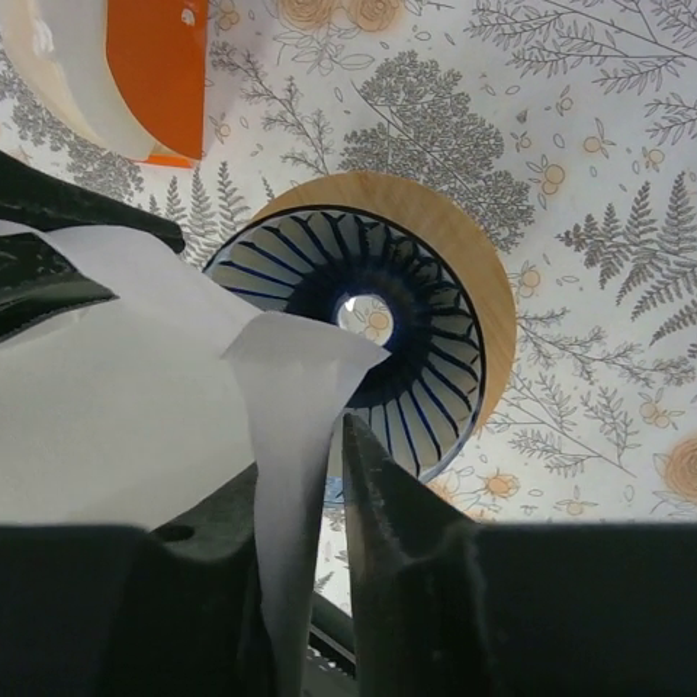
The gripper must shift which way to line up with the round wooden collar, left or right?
I'm going with right.
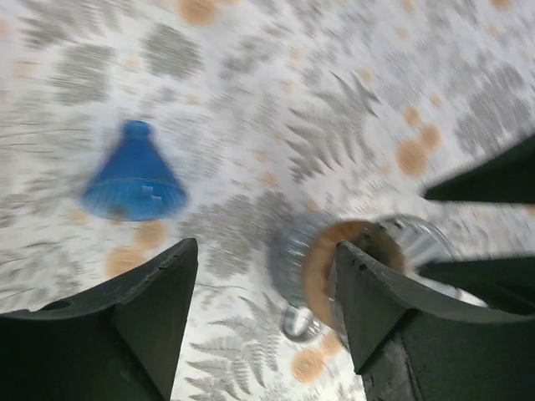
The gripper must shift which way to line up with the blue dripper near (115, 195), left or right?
I'm going with left.
